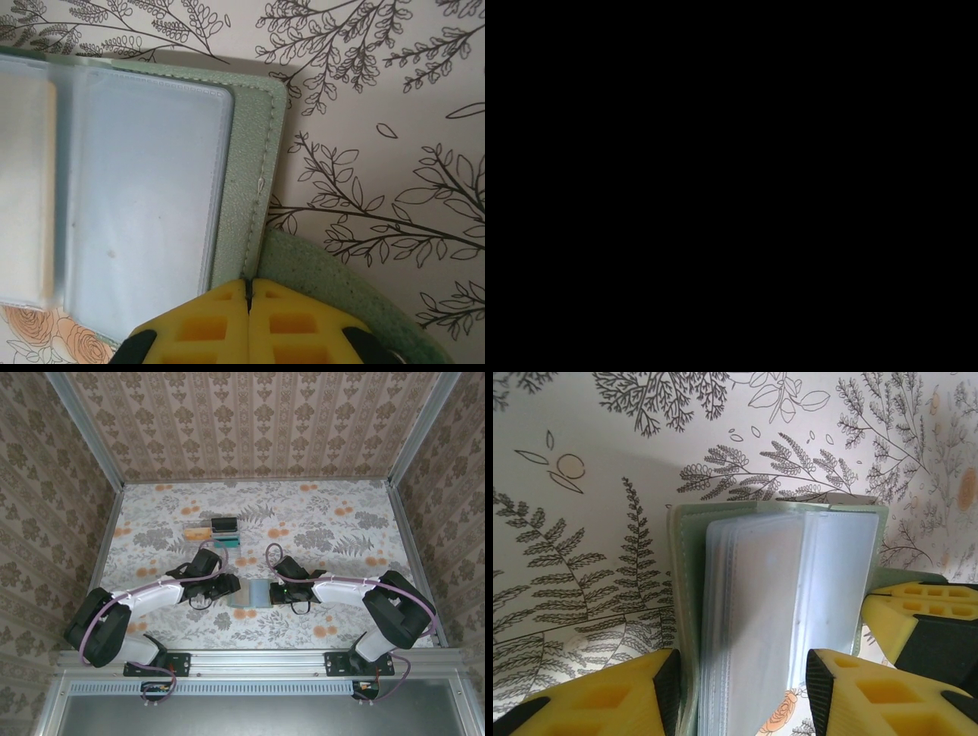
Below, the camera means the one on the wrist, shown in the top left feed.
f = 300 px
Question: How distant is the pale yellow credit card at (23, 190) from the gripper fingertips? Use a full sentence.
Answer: Distance from the claw tips to the pale yellow credit card at (23, 190) is estimated at 9.4 centimeters.

